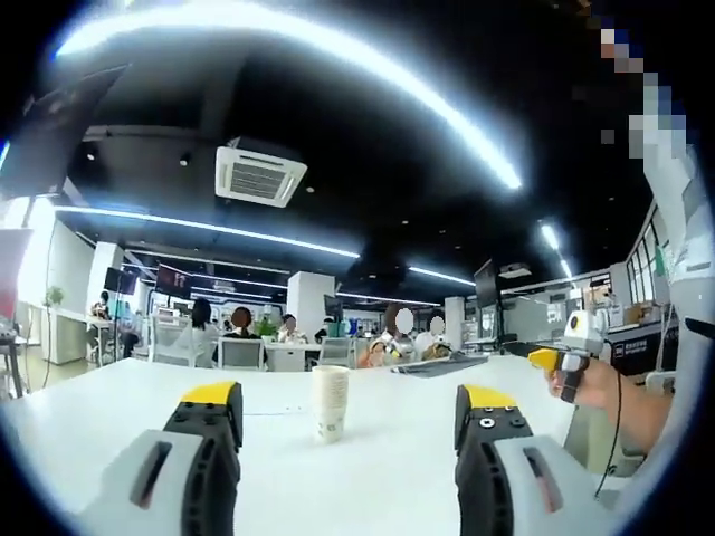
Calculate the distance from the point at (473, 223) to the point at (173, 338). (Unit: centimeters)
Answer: 424.9 cm
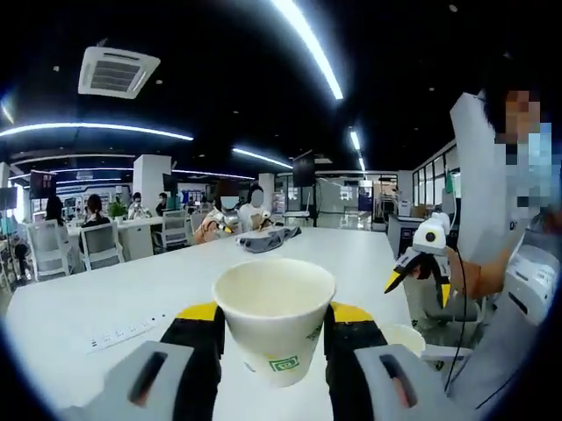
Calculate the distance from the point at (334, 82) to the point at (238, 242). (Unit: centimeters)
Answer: 223.3 cm
